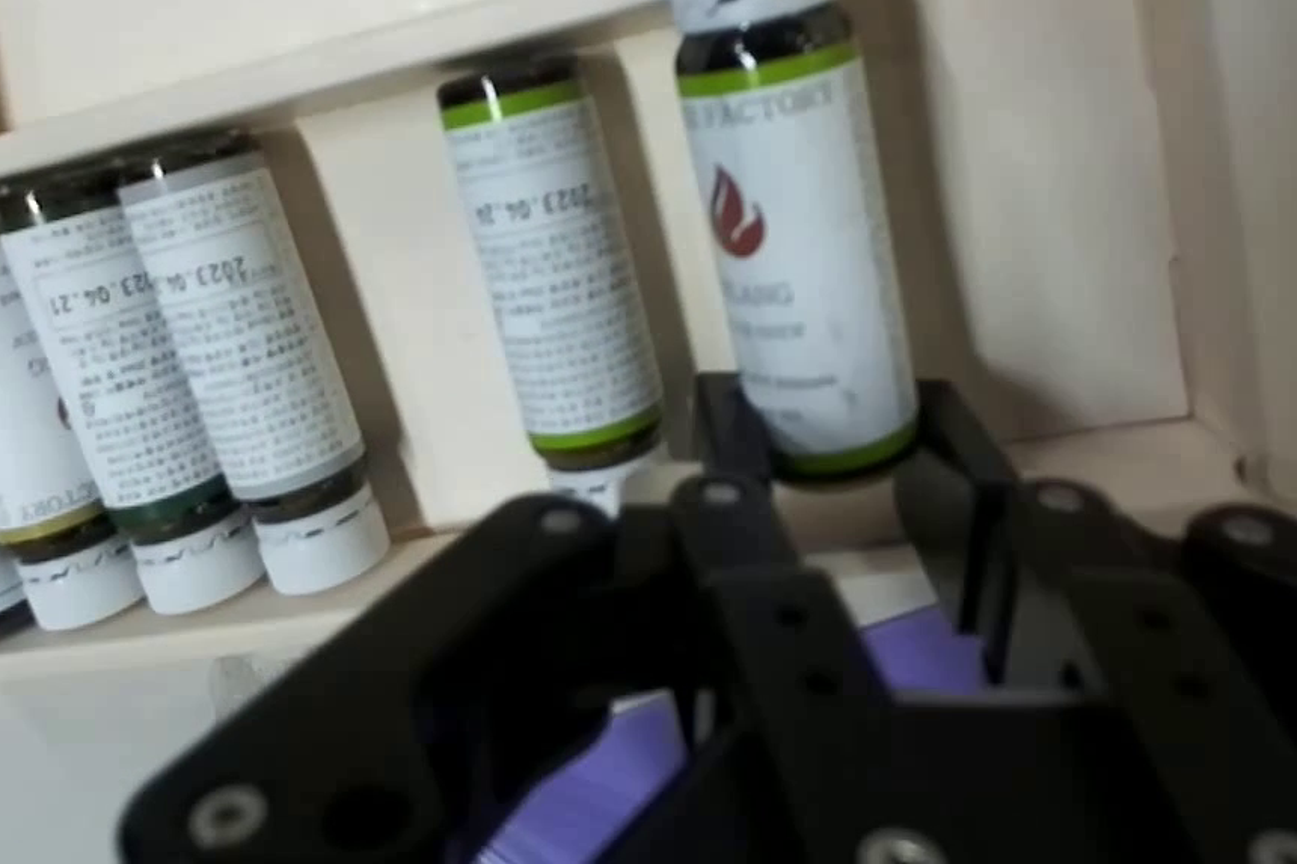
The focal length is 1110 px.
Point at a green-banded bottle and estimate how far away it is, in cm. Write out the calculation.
Location: (801, 260)
Edges: (702, 204), (879, 169)
Size in the image = sqrt((879 - 702)**2 + (204 - 169)**2) = 180 px
Real size ~ 2.4 cm
Distance = focal length * real size / size in the image = 1110 * 2.4 / 180 = 14.8 cm
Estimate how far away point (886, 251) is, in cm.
15.1
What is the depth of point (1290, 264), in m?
0.147
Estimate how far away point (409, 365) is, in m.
0.203
